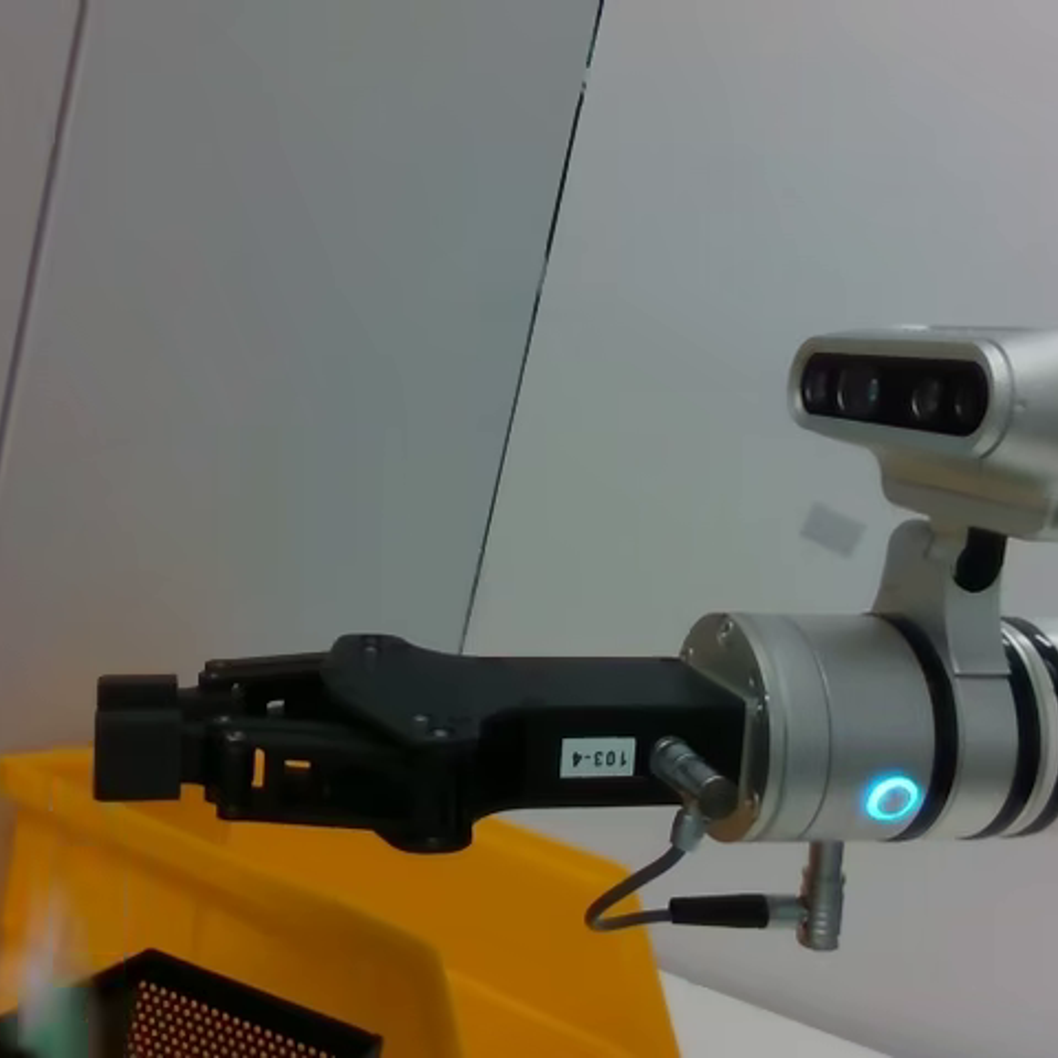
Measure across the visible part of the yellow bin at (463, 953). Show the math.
Physical span ≈ 22.8 cm
Edge pixels: (9, 875), (652, 955)
Span in the image = sqrt((652 - 9)^2 + (955 - 875)^2) = 648 px
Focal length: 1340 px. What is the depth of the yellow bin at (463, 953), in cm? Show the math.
Distance from the camera = focal length * physical span / span in the image = 1340 * 22.8 / 648 = 47.1 cm
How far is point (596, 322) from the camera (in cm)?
79.4
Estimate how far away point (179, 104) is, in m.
0.49
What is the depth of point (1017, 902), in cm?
70.6
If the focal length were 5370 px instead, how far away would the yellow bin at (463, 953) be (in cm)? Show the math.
Distance from the camera = focal length * physical span / span in the image = 5370 * 22.8 / 648 = 188.9 cm
